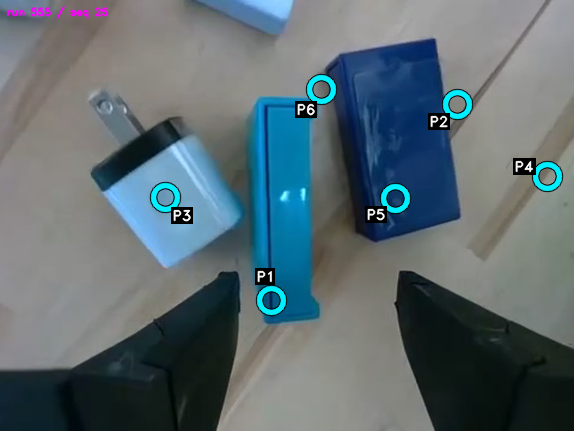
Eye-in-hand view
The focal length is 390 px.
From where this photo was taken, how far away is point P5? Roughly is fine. It's about 0.13 m away.
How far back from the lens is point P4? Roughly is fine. Its depth is about 0.16 m.
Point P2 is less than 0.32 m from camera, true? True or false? true
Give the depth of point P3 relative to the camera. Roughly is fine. That's 0.10 m.
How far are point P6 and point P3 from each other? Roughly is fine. About 0.07 m, straight-line.
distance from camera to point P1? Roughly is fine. Its depth is about 0.11 m.
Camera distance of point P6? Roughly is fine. It's 0.13 m away.
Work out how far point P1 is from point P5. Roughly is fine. 0.05 m
